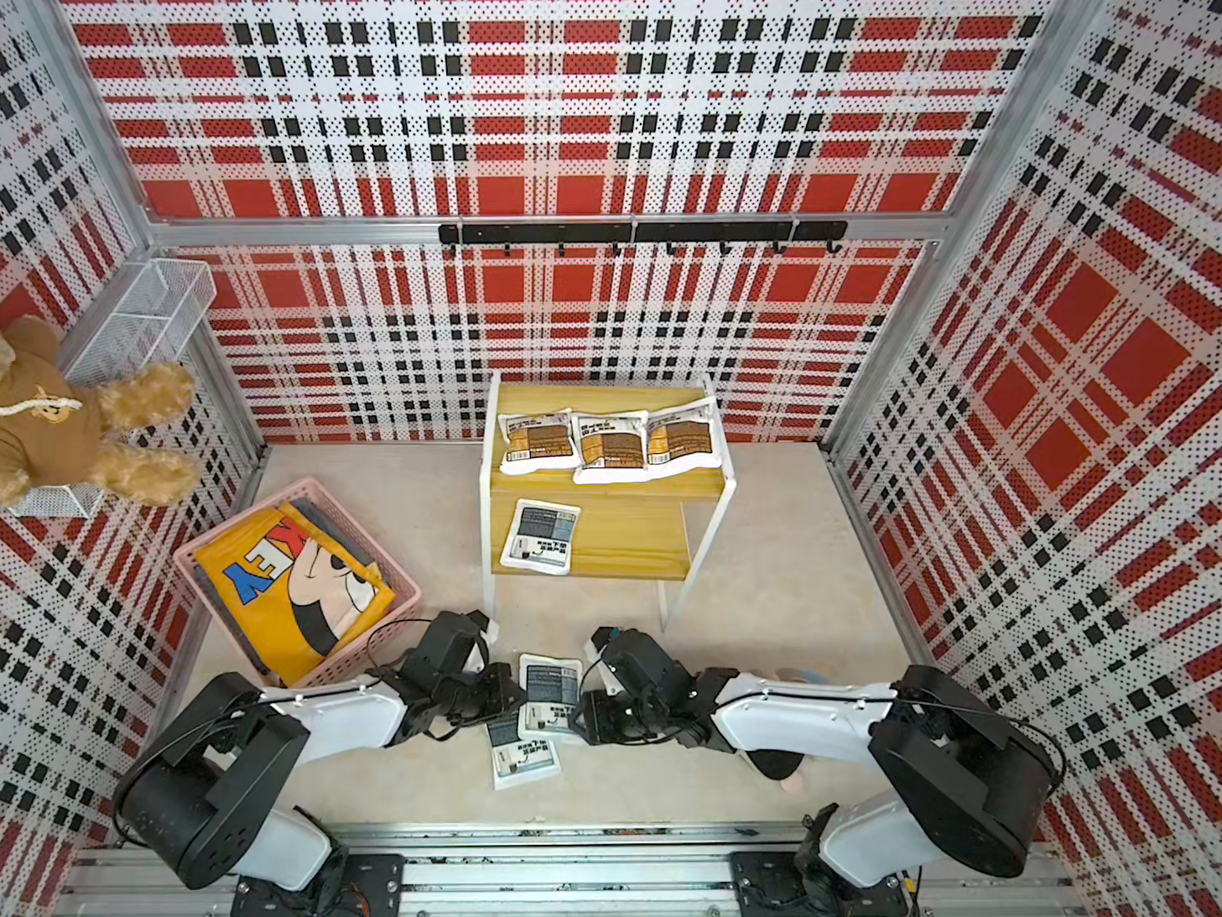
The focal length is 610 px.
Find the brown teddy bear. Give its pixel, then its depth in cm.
(9, 408), 55.5 cm
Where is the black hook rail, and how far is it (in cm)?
(830, 233), 90.6 cm
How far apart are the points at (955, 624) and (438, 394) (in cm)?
96.4
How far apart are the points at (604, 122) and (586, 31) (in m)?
0.10
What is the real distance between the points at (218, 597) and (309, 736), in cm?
53.4
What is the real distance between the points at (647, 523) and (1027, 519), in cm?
49.1
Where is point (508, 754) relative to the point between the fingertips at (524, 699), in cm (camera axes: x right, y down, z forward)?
-2.2, 6.4, -3.9
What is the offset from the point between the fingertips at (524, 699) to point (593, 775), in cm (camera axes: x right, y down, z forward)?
9.4, 9.0, -4.4
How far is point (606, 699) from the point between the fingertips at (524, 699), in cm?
14.2
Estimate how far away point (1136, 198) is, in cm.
66.8
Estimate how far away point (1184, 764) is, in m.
0.62
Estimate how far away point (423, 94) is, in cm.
79.2
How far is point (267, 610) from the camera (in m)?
0.92
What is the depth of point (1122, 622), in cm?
68.5
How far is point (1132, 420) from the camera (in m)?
0.67
